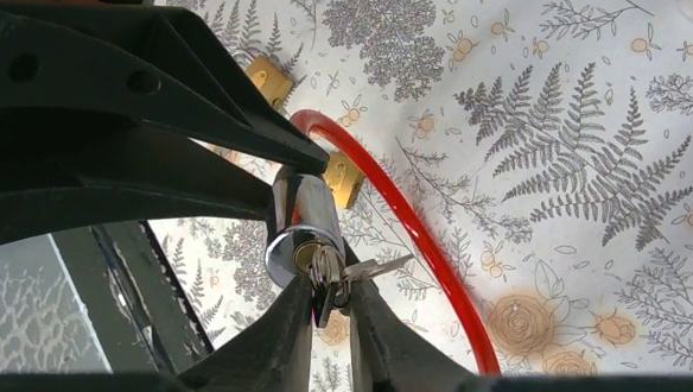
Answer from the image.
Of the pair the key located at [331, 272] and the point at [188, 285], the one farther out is the point at [188, 285].
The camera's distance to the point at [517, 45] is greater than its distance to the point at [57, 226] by 20 centimetres.
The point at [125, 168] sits 17 centimetres from the camera.
